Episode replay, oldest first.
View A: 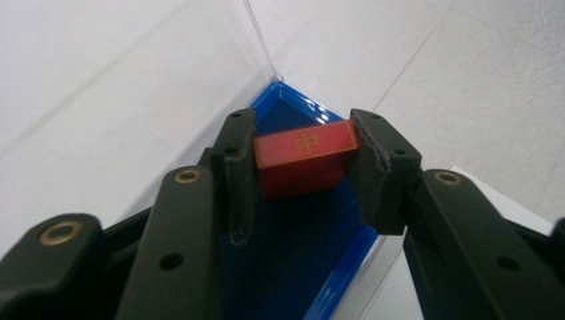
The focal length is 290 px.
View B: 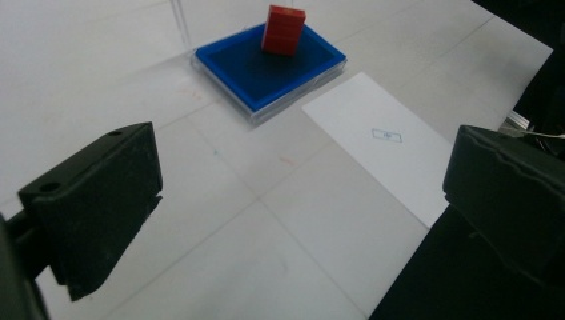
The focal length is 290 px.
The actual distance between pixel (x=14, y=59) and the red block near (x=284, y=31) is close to 22.0 centimeters.
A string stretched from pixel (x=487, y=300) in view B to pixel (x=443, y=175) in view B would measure 10.6 centimeters.
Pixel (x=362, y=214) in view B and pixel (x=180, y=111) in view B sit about 16.9 centimeters from each other.
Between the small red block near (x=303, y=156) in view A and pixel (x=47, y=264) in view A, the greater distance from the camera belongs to the small red block near (x=303, y=156) in view A.
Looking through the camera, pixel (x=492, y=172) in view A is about 14.8 centimeters away.
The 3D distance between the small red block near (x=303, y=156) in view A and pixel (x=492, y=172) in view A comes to 11.3 centimeters.
